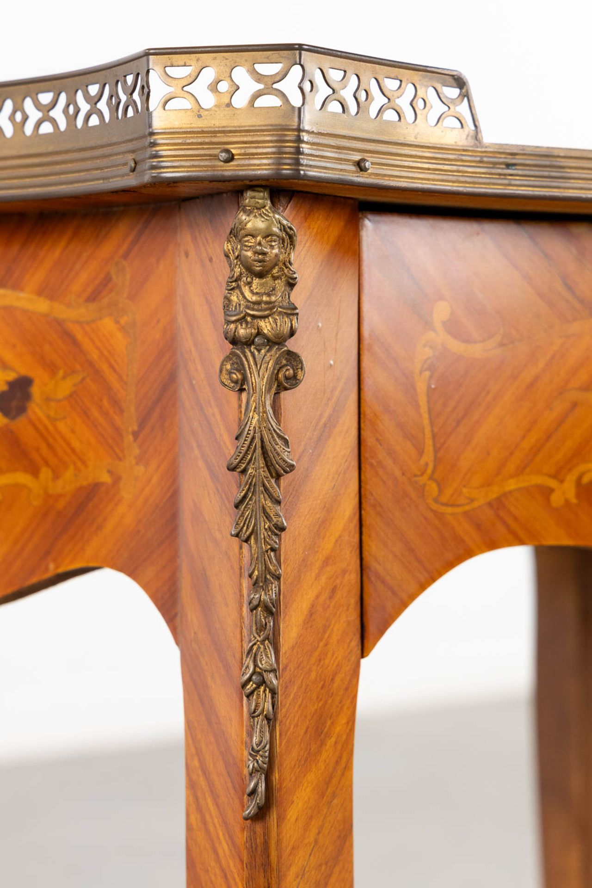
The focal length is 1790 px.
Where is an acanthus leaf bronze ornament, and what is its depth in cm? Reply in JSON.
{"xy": [260, 437], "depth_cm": 46.9}
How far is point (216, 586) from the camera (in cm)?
48.6
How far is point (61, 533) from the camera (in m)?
0.540
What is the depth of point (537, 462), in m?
0.530
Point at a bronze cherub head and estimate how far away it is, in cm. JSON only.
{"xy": [259, 274], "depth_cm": 46.3}
